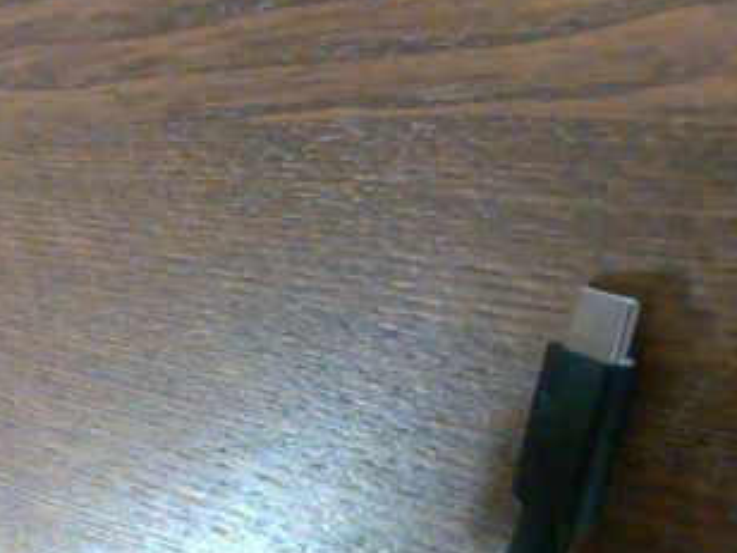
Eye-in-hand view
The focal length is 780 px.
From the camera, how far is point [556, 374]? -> About 85mm
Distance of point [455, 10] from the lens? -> About 96mm
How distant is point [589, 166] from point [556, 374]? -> About 24mm
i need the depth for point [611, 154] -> About 87mm
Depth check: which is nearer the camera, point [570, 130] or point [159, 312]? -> Point [570, 130]
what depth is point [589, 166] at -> About 88mm
